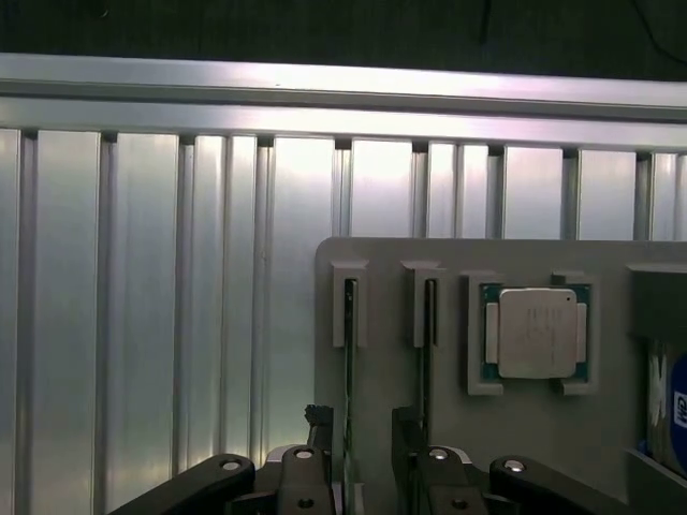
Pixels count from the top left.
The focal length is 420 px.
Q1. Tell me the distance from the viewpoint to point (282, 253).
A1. About 8.5 inches.

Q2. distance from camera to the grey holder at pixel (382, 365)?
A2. 8.3 inches, roughly.

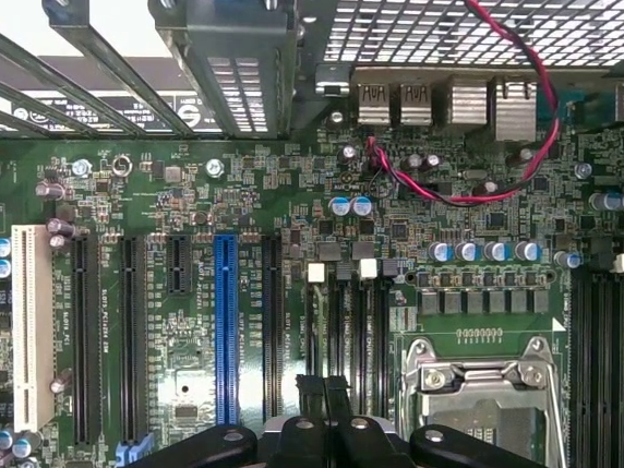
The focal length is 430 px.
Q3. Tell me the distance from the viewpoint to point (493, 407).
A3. About 7.9 inches.

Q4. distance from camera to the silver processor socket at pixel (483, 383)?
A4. 7.7 inches, roughly.

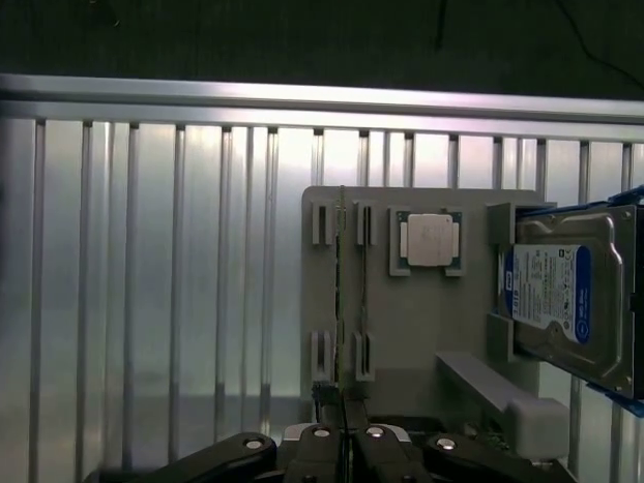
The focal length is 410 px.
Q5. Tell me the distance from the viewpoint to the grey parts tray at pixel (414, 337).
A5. About 13.8 inches.

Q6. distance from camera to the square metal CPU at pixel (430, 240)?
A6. 13.3 inches, roughly.

